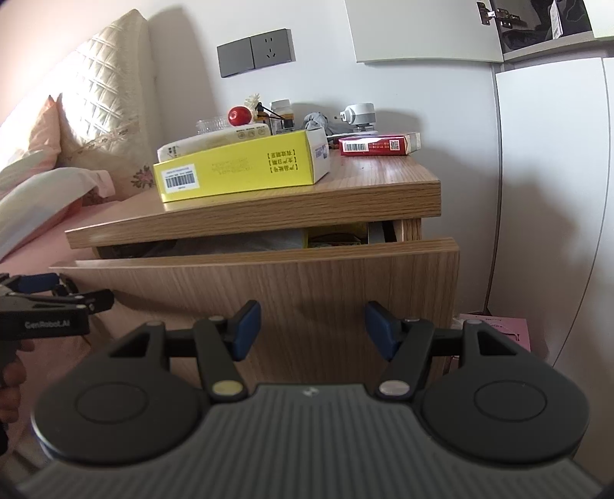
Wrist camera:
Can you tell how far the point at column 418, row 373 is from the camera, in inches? The depth is 2.4 inches.
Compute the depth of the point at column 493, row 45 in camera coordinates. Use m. 0.437 meters.
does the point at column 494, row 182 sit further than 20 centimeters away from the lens Yes
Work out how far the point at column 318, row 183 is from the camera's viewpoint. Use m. It's roughly 0.217 meters from the lens.
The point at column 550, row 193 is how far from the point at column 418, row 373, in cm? roughly 54.4 centimeters
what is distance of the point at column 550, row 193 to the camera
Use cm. Maybe 38.7 centimeters.
